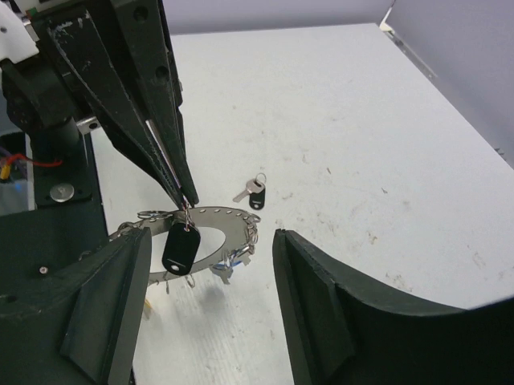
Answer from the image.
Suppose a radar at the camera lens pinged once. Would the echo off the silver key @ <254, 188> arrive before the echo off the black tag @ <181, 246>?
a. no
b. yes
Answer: a
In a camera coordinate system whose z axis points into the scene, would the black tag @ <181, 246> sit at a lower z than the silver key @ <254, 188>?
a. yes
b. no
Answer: a
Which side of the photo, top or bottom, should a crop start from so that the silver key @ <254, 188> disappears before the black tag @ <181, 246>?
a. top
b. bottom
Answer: a
